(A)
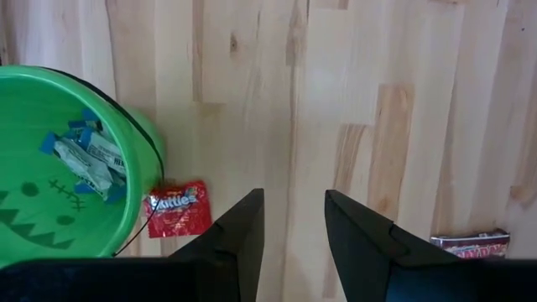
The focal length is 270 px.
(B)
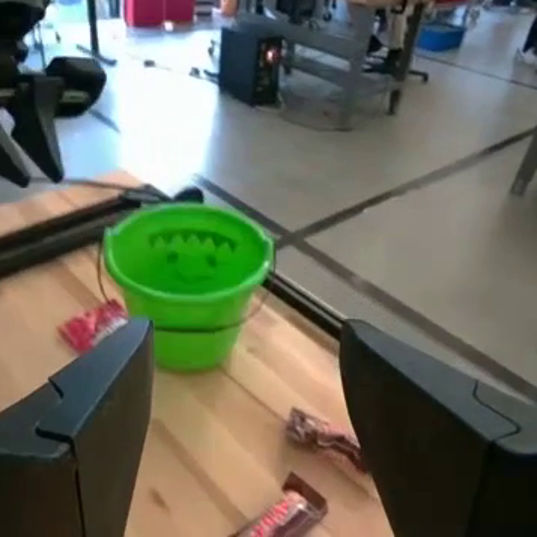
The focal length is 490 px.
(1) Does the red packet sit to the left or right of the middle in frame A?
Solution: Left.
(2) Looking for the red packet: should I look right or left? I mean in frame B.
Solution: Left.
